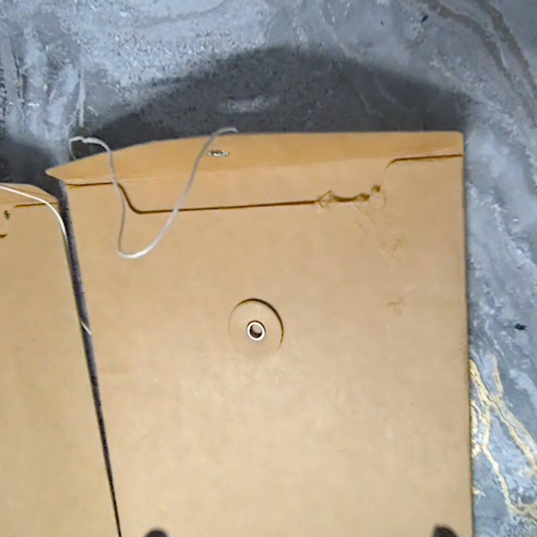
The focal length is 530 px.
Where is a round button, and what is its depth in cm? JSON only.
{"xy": [254, 317], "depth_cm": 22.9}
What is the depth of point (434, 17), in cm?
18.6
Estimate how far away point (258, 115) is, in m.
0.212
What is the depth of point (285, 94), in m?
0.207
